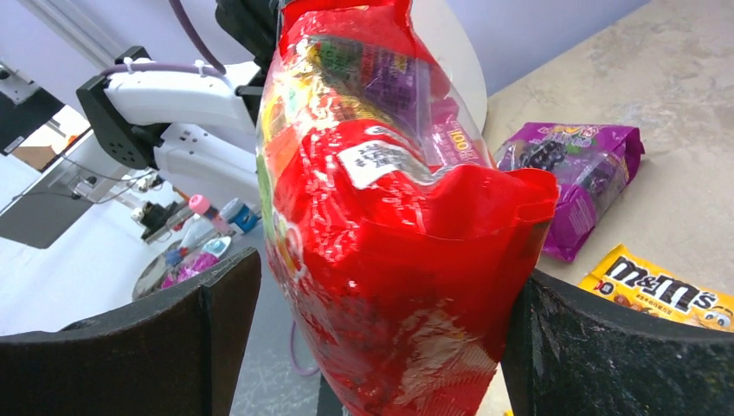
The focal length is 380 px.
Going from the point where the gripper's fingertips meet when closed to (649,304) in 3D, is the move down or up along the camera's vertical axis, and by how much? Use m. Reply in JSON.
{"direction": "down", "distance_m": 0.058}

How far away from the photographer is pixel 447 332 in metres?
0.101

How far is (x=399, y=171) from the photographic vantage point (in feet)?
0.318

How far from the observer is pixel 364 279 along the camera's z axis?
3.59 inches

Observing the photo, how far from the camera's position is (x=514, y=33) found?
639 millimetres

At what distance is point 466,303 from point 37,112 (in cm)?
144.4

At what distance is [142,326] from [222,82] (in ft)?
1.141

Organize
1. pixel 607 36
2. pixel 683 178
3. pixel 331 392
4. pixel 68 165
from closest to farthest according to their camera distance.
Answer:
pixel 683 178 < pixel 331 392 < pixel 607 36 < pixel 68 165

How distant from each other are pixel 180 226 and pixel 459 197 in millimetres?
1753

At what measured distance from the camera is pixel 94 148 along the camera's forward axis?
43.58 inches

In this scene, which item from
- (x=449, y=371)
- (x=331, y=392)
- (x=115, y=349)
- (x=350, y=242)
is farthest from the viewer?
(x=331, y=392)

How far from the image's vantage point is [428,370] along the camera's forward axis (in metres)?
0.112

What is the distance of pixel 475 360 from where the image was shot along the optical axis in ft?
0.381

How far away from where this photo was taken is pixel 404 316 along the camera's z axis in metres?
0.096

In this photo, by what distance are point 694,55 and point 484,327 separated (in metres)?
0.554

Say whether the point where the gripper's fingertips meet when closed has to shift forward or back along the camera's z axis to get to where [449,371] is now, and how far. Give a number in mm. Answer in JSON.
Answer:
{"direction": "back", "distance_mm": 34}

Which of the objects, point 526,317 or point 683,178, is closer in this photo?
point 526,317

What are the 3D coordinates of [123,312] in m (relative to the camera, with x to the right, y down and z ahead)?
(-0.056, 0.022, 0.083)

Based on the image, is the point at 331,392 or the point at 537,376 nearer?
the point at 537,376

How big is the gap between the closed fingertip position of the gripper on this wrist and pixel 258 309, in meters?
0.597

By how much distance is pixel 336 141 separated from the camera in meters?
0.106

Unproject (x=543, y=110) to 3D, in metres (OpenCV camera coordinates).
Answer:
(0.255, -0.156, 0.563)

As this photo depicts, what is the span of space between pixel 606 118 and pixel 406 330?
0.502m

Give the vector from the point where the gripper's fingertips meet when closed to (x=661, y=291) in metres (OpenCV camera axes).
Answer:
(0.234, 0.047, 0.151)

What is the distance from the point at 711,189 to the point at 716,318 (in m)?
0.142

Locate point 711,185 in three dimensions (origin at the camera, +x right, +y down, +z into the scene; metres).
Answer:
(0.319, -0.028, 0.350)

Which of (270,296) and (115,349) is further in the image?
(270,296)
